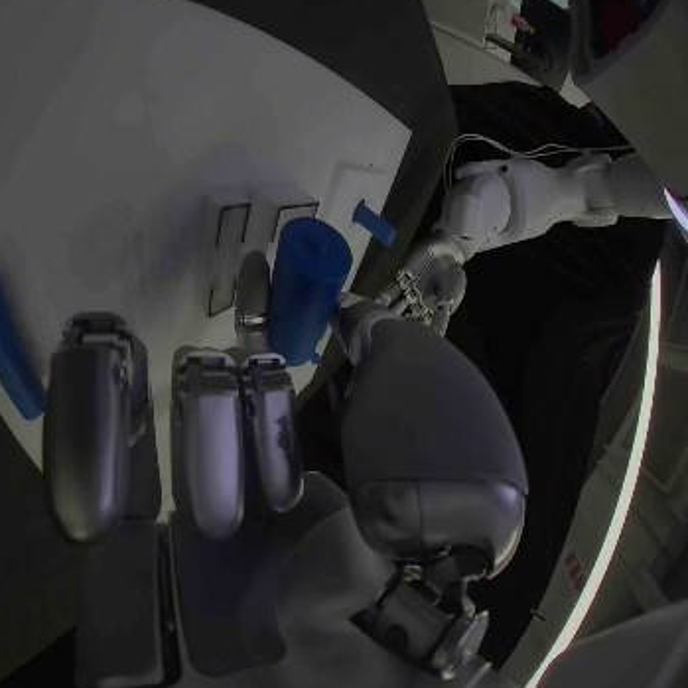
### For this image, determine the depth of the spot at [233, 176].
11.1 cm

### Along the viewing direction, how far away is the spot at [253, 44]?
8.0 cm

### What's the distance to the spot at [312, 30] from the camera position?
10.0 cm

